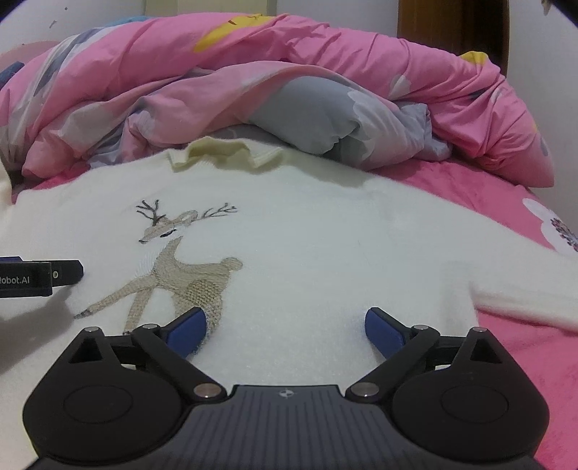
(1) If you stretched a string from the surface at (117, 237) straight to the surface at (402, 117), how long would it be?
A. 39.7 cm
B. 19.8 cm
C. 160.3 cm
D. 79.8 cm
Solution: A. 39.7 cm
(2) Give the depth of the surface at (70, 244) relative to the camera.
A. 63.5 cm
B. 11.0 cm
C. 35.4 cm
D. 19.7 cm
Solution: D. 19.7 cm
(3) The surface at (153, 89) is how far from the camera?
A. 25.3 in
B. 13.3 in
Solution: B. 13.3 in
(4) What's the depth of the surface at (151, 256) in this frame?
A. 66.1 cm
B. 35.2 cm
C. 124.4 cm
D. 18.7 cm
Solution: D. 18.7 cm
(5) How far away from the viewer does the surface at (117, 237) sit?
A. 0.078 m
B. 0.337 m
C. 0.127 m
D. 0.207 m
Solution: D. 0.207 m
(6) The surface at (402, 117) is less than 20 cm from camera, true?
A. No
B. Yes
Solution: A. No
